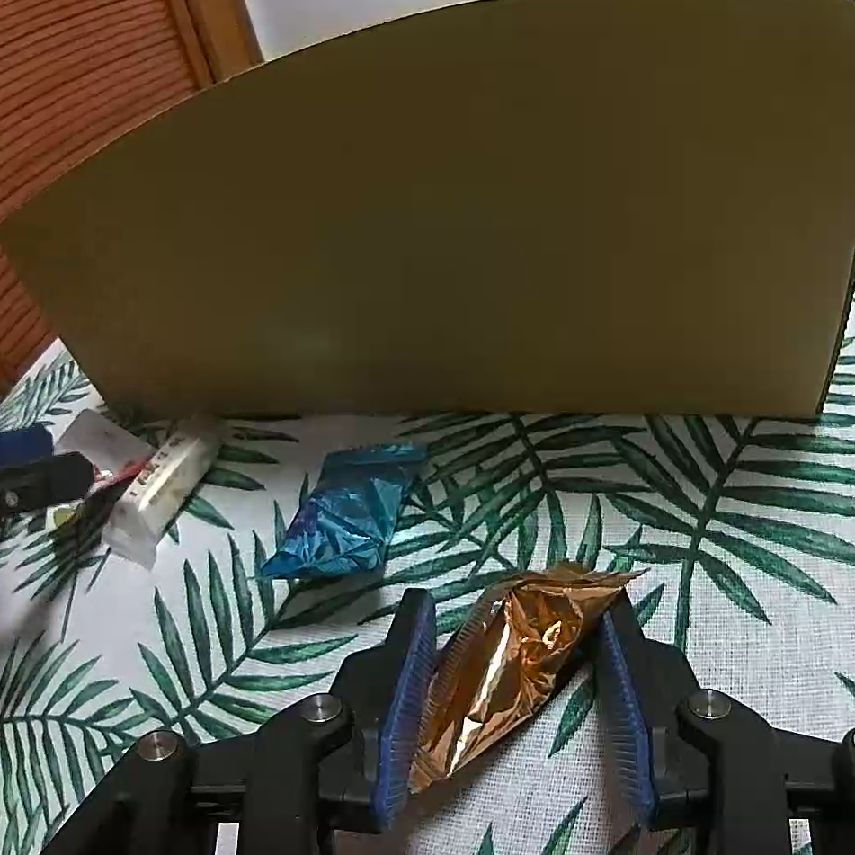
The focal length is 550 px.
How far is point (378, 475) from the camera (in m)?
0.158
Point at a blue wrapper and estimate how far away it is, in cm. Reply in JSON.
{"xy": [343, 525], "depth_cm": 13.5}
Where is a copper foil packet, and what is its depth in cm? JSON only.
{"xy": [498, 672], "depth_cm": 10.4}
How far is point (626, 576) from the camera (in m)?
0.126
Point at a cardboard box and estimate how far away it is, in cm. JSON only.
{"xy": [603, 196], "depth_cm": 11.4}
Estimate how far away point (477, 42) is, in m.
0.088
